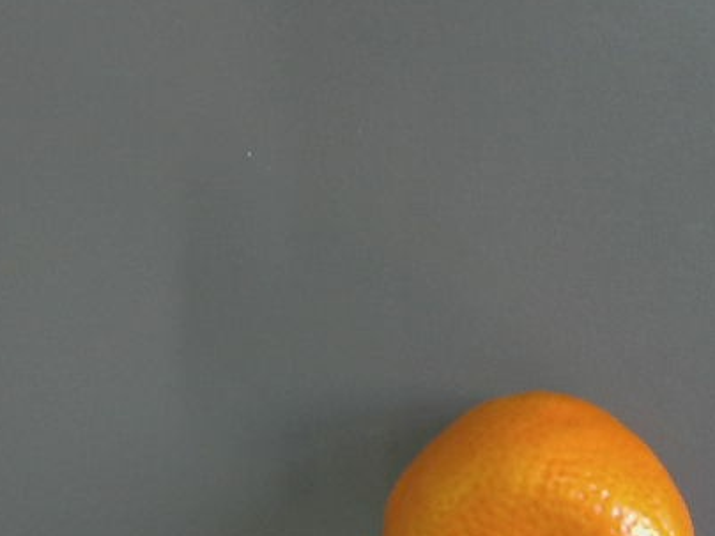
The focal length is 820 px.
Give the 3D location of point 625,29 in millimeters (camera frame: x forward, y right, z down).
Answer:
(214, 71, -64)

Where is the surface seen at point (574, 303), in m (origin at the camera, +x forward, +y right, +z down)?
(0.215, 0.058, 0.009)

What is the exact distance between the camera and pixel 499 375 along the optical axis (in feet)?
0.720

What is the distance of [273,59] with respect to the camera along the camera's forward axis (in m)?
0.237

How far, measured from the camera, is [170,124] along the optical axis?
244mm

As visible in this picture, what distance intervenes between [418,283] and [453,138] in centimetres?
4.1

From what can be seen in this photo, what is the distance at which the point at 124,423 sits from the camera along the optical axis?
0.245 metres

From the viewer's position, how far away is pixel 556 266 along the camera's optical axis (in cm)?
21.7

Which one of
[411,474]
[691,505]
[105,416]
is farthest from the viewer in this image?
[105,416]

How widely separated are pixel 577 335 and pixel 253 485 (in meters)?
0.101

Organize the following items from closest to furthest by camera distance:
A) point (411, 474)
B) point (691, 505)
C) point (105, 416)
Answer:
point (411, 474) → point (691, 505) → point (105, 416)

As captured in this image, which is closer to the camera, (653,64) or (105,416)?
(653,64)

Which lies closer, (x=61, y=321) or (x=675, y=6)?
(x=675, y=6)

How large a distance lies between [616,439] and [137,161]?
0.155 m

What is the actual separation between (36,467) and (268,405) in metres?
0.074

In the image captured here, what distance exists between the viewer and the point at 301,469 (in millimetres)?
232

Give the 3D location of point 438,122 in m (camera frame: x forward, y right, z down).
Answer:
(0.225, 0.022, -0.040)

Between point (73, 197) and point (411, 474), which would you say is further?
point (73, 197)

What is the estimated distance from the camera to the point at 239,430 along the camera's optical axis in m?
0.237

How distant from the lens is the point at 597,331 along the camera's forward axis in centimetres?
21.4

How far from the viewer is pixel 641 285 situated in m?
0.211

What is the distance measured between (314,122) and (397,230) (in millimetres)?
39

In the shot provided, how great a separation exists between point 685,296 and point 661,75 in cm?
5.9
